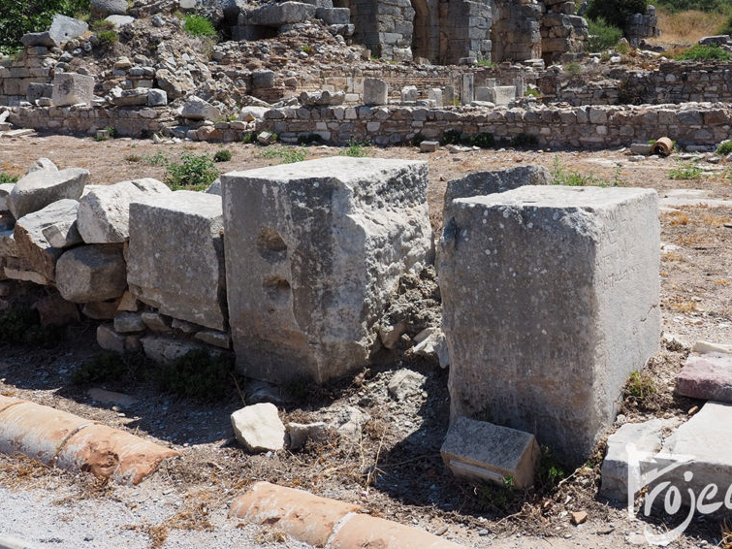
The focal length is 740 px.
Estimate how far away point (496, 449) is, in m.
2.95
